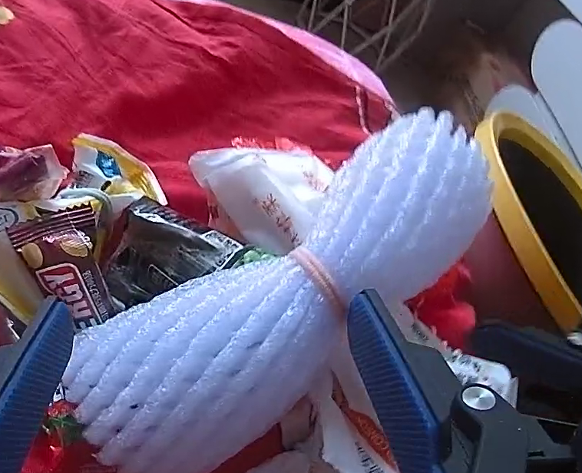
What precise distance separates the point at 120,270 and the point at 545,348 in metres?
0.16

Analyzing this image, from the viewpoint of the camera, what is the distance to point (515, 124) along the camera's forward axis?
1.439 feet

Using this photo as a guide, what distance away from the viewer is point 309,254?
127 mm

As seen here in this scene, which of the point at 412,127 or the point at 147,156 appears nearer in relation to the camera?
the point at 412,127

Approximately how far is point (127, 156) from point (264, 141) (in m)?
0.11

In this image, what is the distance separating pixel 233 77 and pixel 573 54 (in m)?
0.82

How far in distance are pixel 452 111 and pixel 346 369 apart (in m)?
1.33

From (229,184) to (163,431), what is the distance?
0.09m

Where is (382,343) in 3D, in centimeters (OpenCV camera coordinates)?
(2.0, 2.3, 10.0)

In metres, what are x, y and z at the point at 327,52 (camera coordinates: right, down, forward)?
(0.037, -0.163, 0.402)

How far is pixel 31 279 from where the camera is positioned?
0.459ft

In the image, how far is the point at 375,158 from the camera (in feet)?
0.45

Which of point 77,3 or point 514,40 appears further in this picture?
point 514,40

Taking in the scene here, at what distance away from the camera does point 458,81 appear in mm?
1306

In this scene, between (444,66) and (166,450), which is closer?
(166,450)

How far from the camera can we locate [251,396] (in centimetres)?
11.8

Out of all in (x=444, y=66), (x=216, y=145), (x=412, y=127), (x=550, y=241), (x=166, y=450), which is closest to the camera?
(x=166, y=450)

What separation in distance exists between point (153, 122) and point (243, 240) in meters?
0.12

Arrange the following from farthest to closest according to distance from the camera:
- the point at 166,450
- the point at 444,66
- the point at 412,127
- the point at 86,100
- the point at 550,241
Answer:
1. the point at 444,66
2. the point at 550,241
3. the point at 86,100
4. the point at 412,127
5. the point at 166,450

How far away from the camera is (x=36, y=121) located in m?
0.21

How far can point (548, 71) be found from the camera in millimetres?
846

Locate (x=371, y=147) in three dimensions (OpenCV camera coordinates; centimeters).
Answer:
(2.5, -2.7, 14.1)

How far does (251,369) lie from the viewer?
0.12 m
